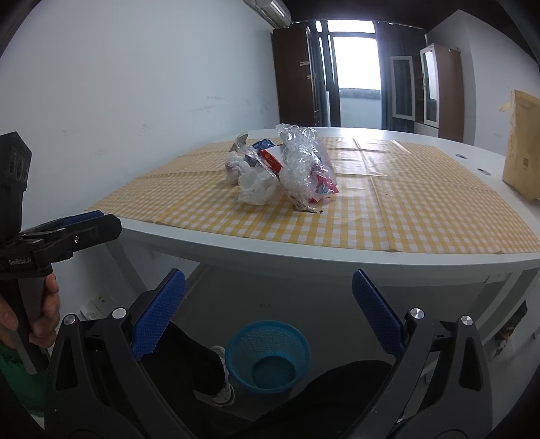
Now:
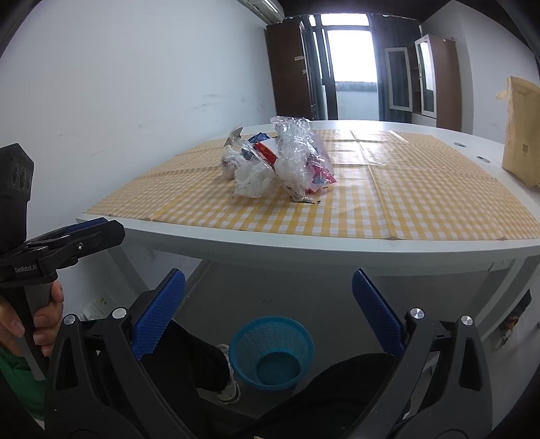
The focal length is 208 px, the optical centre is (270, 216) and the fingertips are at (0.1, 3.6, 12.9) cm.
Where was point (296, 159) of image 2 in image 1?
[300, 169]
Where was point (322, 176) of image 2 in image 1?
[325, 186]
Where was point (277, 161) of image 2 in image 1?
[282, 170]
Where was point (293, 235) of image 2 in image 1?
[296, 244]
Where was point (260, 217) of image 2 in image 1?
[263, 225]
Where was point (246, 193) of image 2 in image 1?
[250, 200]
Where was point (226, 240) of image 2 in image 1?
[229, 247]
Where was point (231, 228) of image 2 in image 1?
[235, 235]
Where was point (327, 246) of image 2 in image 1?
[329, 256]
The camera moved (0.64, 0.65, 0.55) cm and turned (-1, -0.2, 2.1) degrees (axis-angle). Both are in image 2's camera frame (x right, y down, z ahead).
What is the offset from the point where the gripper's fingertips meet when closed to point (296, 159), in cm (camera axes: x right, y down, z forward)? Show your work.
Match in image 1: (300, 169)
Lens distortion: small
Corrected for the turn = (300, 169) rotated by (1, 0.2, -2.1) degrees = (299, 164)
Disparity in y = 164 - 159 = 5 px, too small to triangulate
Estimated depth: about 30.3 cm
Right of the camera: about 3.8 cm
Down from the camera: about -8.5 cm
From the fingertips = (right, down, depth) - fingertips = (3.8, -8.5, 30.3) - (0.1, 3.6, 12.9) = (3.7, -12.1, 17.4) cm
Between the fingers? no
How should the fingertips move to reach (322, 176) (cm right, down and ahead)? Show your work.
Match in image 1: (325, 186)
Lens distortion: small
Corrected for the turn = (325, 186) rotated by (1, 0.2, -2.1) degrees = (325, 180)
Disparity in y = 180 - 176 = 4 px, too small to triangulate
Estimated depth: about 34.1 cm
Right of the camera: about 8.7 cm
Down from the camera: about -6.8 cm
From the fingertips = (right, down, depth) - fingertips = (8.7, -6.8, 34.1) - (0.1, 3.6, 12.9) = (8.6, -10.4, 21.2) cm
Between the fingers? no
